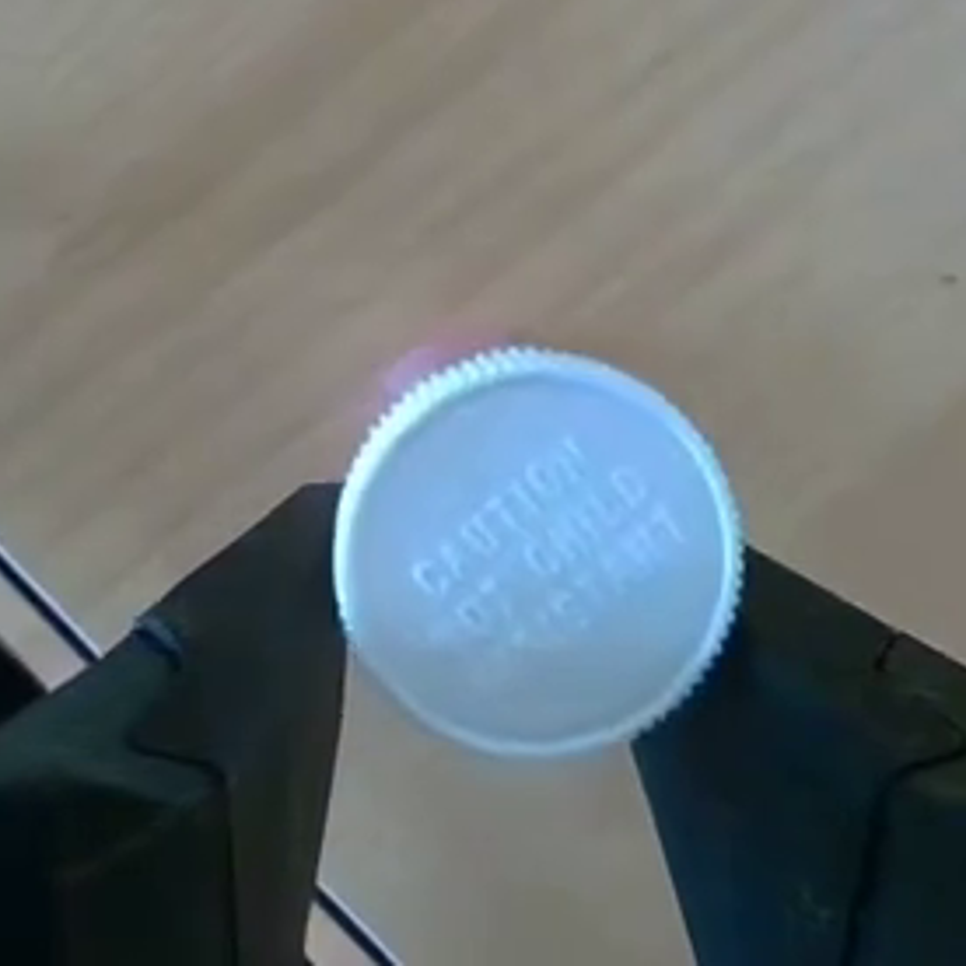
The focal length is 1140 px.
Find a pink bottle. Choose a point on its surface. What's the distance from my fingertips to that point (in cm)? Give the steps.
Where the fingertips would meet: pixel (497, 543), depth ≈ 11.0 cm
Pink bottle: pixel (533, 551), depth ≈ 7.5 cm
Forward = object depth - fingertip depth = 7.5 - 11.0 = -3.5 cm
Right of the fingertips ≈ -0.1 cm
Down from the fingertips ≈ -0.5 cm
Straight-line distance = sqrt(forward^2 + right^2 + down^2) = sqrt((-3.5)^2 + (-0.1)^2 + (-0.5)^2) = 3.5 cm
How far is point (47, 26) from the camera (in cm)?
12.8
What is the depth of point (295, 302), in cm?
13.0
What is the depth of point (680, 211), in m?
0.129
